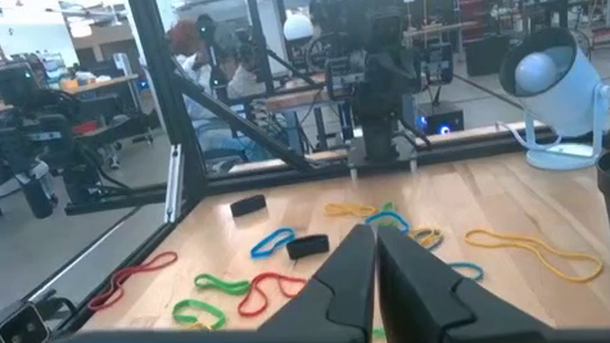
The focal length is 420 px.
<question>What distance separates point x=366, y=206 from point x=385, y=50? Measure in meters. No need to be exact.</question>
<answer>0.23 meters</answer>
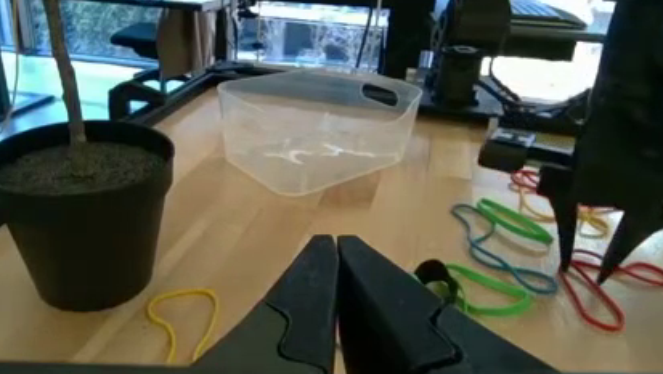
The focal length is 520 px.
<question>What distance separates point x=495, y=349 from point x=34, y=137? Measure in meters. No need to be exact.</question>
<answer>0.37 meters</answer>
